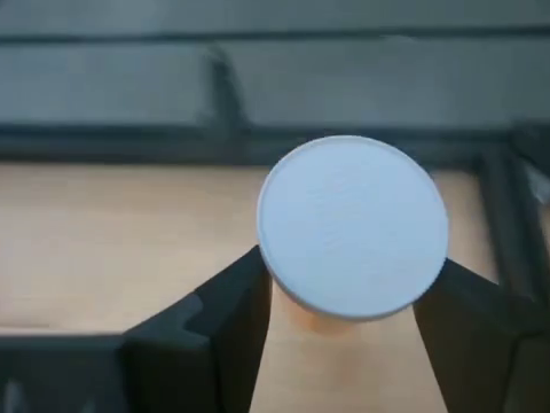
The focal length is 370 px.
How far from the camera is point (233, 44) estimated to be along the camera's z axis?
4.785ft

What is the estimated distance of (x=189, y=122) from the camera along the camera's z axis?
0.769 ft

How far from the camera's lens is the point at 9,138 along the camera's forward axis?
0.808ft

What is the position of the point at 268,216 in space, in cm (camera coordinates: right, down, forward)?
(-0.1, 0.2, 8.3)

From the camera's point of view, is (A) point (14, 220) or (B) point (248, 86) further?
(B) point (248, 86)

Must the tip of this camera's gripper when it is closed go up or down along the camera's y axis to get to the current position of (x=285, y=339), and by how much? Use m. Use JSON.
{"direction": "down", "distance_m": 0.045}

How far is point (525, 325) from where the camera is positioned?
5.9 cm

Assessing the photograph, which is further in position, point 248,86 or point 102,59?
point 102,59

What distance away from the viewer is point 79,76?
1.40 metres

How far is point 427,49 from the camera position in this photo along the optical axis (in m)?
1.35

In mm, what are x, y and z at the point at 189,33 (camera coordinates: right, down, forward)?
(-341, -696, 1524)

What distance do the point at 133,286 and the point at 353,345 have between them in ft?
0.39

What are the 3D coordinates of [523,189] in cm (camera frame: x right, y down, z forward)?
(13.1, -0.9, 18.6)

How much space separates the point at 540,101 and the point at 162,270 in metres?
1.40

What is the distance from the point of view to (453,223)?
19.9cm

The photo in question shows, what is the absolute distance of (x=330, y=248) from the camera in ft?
0.27

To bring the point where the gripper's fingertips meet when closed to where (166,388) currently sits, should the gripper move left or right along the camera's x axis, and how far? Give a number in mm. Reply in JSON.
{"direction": "left", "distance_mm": 31}

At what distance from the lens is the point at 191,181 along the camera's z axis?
0.764ft

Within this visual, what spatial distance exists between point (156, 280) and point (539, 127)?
228 millimetres

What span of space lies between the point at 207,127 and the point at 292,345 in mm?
130

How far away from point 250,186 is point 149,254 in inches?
2.69

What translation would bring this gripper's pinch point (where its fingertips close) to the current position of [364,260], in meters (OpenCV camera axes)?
(0.001, -0.007, -0.029)

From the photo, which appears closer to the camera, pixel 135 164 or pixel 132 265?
pixel 132 265

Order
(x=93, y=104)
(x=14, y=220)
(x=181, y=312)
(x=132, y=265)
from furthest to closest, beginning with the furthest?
(x=93, y=104) → (x=14, y=220) → (x=132, y=265) → (x=181, y=312)

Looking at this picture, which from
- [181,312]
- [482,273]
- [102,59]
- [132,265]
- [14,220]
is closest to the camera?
[181,312]

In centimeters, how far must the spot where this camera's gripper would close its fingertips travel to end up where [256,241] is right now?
10.4

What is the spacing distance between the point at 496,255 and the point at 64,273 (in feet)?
0.76
